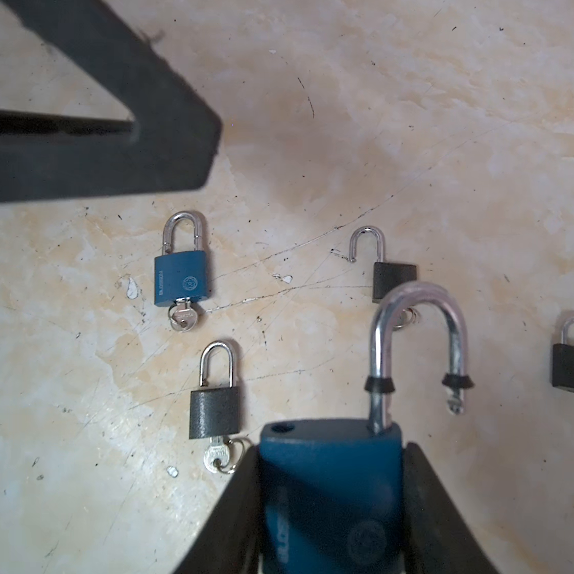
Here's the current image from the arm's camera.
Toward the silver shackle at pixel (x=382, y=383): must the blue padlock at pixel (x=181, y=268) shift left or right in the frame?
(A) left (B) right
Answer:
B
The grey padlock at pixel (x=215, y=402) is where the silver shackle has to end up. Which way does it move, left or right?
(A) left (B) right
Answer:
A
The silver shackle is the target. Does the grey padlock at pixel (x=215, y=402) need to go farther from the camera or closer to it to reach it? Choose one.
(A) farther (B) closer
Answer:
B
Can you confirm whether the grey padlock at pixel (x=215, y=402) is narrower than 0.02 m?
(A) Yes (B) No
Answer:
B
In the image, to move the blue padlock at pixel (x=181, y=268) to the silver shackle, is the direction down or up?
(A) down (B) up
Answer:
A
